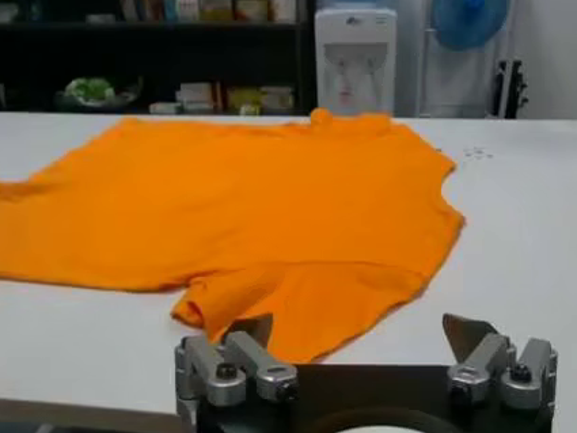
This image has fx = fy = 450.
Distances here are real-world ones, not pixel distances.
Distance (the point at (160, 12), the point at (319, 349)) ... 205.5 cm.
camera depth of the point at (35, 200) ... 55.7 cm.
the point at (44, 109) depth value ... 219.8 cm.
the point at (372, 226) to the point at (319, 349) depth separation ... 14.5 cm.
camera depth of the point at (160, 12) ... 202.2 cm.
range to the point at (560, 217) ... 44.7 cm.
